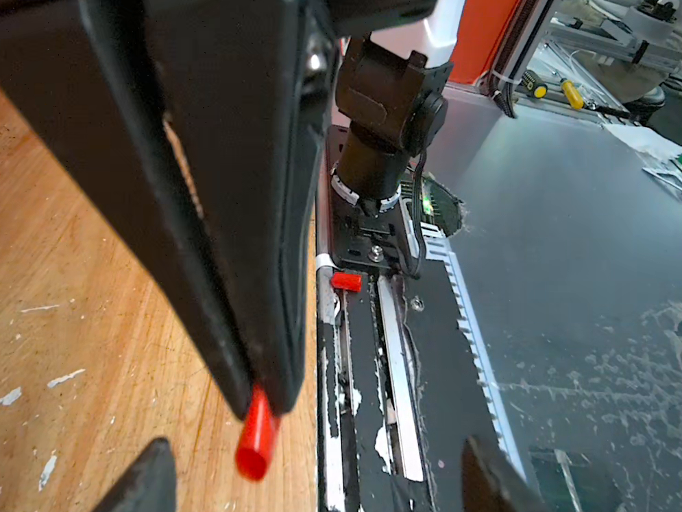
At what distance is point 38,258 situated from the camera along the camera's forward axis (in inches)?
12.18

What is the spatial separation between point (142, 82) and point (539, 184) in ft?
1.875

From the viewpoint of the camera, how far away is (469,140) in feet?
1.978

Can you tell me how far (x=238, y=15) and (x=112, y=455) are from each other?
0.818 ft

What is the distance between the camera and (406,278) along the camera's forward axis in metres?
0.399

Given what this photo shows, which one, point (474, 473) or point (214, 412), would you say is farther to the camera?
point (214, 412)

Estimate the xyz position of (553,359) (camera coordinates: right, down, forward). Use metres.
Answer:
(0.165, 0.073, 0.384)

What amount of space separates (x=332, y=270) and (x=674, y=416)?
0.278 metres

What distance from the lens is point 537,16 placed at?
2.150 ft

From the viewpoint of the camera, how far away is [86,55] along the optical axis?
0.211 feet

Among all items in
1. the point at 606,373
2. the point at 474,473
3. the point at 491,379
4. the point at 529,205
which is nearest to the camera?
the point at 474,473

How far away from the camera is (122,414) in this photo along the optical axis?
26.2cm

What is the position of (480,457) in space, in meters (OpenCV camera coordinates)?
(0.025, 0.033, 0.088)

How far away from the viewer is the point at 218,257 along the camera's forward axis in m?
0.088

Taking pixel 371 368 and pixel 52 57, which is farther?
pixel 371 368

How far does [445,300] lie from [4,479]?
0.308 meters

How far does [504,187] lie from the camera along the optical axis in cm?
54.3

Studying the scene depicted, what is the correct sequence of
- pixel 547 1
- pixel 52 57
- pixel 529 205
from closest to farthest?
pixel 52 57, pixel 529 205, pixel 547 1

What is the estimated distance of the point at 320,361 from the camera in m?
0.327

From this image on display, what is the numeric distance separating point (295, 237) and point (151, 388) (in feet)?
0.724

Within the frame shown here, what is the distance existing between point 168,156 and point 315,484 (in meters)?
0.233

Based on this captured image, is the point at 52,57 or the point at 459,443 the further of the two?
the point at 459,443

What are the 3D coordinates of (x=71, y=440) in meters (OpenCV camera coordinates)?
(-0.142, 0.089, 0.247)
